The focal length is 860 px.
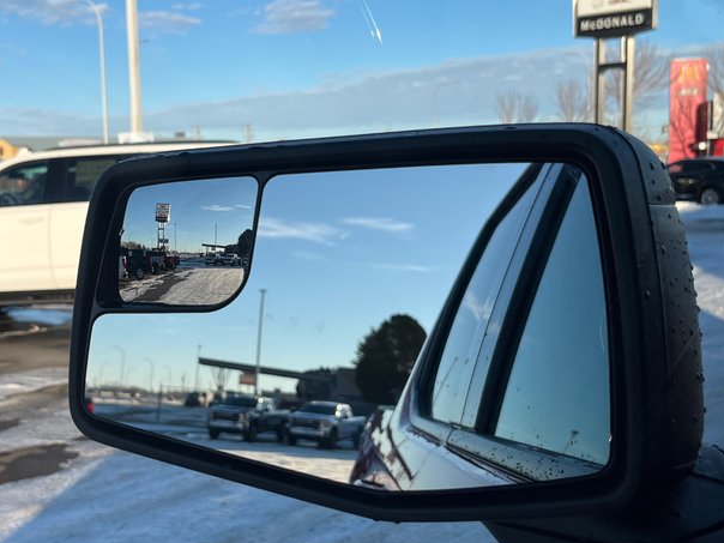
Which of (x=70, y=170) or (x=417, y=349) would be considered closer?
(x=417, y=349)

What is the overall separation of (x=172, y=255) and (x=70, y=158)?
8.68 m

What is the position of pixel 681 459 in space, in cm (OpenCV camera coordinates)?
(37, 22, 106)

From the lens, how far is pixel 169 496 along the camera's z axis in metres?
4.36

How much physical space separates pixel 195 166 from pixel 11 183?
8.97m

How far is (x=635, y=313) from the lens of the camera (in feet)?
3.17

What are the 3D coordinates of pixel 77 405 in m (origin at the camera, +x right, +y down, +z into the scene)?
(-0.56, 0.27, 1.66)

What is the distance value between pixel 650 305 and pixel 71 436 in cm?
522

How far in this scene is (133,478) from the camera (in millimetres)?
4678

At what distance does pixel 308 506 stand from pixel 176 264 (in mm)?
3060

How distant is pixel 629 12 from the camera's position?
2.95m

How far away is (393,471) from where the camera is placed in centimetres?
154

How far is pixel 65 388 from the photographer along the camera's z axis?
7.06m

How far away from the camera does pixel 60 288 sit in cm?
949

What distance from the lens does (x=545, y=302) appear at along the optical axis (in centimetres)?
148

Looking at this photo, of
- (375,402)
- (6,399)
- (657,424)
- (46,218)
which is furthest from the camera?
(46,218)

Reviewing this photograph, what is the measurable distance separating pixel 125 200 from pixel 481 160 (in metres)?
0.67

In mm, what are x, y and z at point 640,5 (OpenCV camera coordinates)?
(877, -845, 2849)

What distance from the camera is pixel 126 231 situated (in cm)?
149

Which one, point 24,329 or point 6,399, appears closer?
point 6,399

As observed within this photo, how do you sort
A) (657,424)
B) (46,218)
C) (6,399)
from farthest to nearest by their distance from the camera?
1. (46,218)
2. (6,399)
3. (657,424)

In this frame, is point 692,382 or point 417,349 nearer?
point 692,382

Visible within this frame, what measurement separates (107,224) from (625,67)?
188 centimetres
